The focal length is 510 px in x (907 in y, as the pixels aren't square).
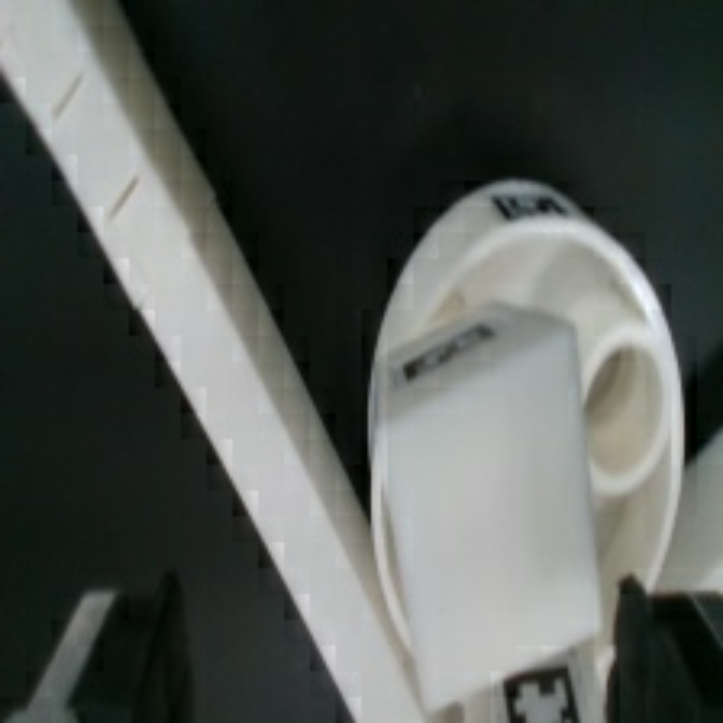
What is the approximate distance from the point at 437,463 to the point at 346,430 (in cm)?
10.7

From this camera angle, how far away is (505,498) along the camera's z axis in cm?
8.9

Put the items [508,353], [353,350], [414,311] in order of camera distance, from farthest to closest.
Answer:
[353,350], [414,311], [508,353]

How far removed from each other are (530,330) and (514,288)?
3.39 inches

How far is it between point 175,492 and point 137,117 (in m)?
0.087

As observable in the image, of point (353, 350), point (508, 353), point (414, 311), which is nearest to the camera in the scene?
point (508, 353)

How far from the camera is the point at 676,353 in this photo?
7.40 inches

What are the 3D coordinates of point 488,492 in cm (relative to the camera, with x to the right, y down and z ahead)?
(2.1, 1.3, 8.9)

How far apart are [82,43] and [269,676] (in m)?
0.151

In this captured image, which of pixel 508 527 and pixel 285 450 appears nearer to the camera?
pixel 508 527

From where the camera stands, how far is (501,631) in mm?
95

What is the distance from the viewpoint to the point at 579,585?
9.3 cm

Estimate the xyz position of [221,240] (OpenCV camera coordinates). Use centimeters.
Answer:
(-4.7, -2.1, 16.5)

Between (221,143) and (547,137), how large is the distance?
0.109 meters

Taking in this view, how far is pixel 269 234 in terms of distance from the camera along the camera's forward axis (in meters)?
0.176

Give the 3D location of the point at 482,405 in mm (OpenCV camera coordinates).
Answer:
(20, 5, 86)

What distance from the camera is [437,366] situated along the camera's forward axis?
10.1cm

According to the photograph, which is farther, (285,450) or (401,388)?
(285,450)

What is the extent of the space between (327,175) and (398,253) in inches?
1.13

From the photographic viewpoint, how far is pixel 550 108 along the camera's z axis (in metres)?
0.169

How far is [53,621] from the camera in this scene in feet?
0.684

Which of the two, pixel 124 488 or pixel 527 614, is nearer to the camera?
pixel 527 614

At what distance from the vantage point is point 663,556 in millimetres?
174
